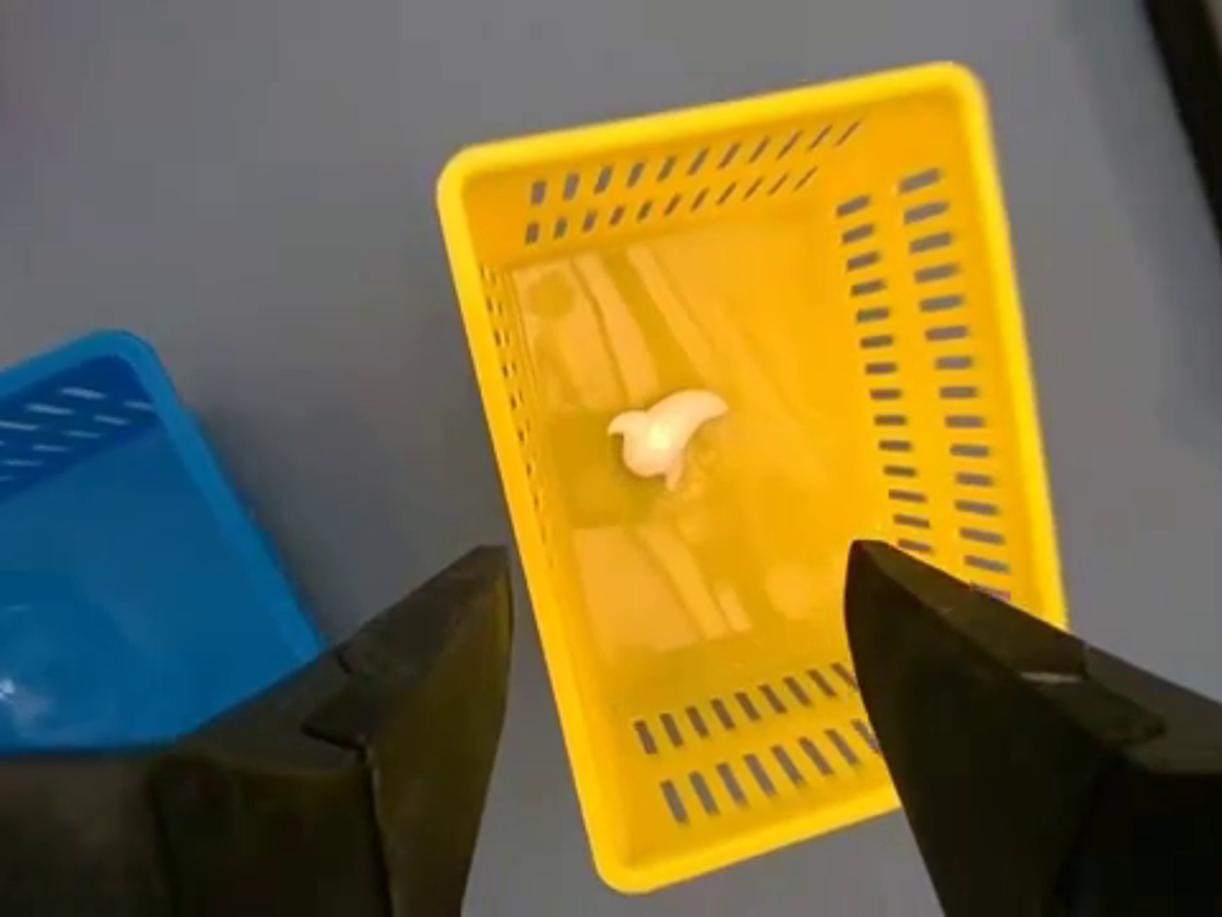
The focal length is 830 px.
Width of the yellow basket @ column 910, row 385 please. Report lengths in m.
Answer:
About 0.114 meters.
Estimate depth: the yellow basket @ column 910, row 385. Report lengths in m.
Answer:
About 0.206 meters.
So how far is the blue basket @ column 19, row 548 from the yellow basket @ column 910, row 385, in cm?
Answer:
About 22.0 centimeters.
